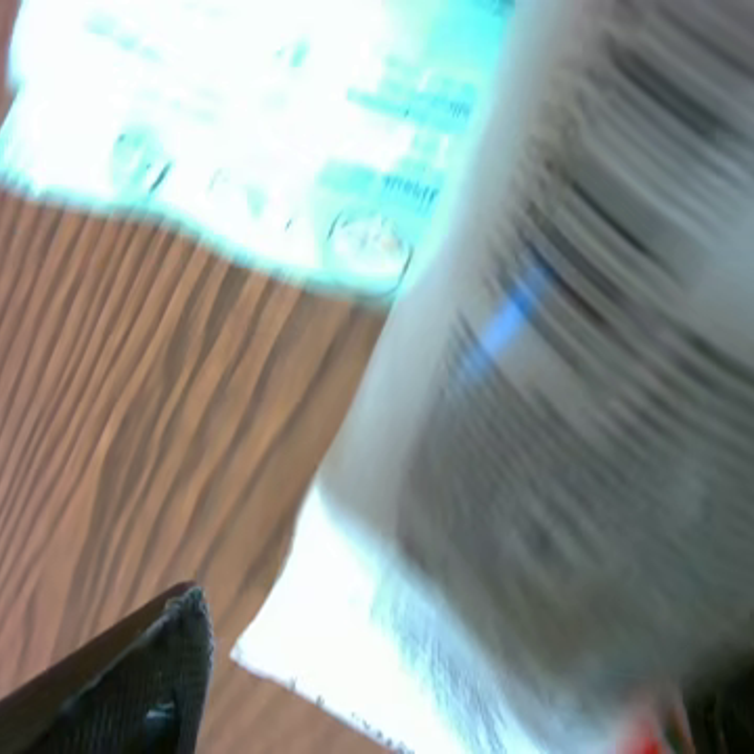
finger-to-teal packet gap: 8.7 centimetres
